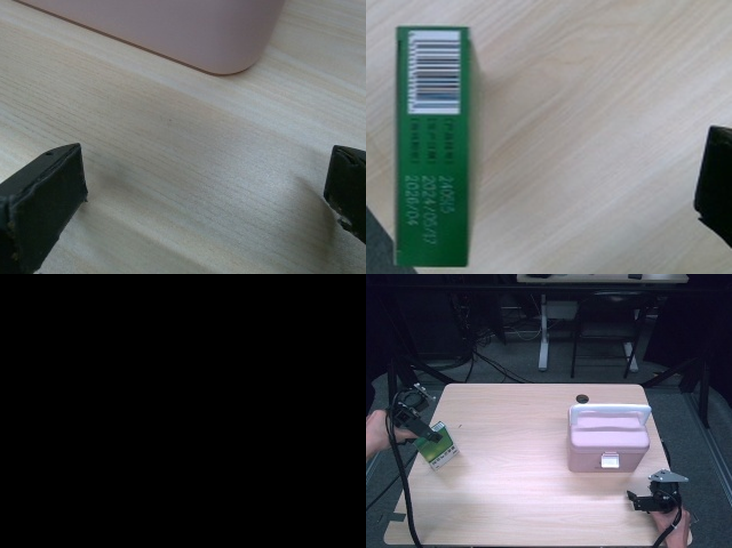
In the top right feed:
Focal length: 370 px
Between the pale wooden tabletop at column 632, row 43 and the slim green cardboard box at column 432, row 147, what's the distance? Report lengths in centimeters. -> about 19.6 cm
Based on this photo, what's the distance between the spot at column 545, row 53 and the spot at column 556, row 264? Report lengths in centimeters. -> about 16.0 cm
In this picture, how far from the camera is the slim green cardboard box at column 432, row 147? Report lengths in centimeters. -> about 13.3 cm
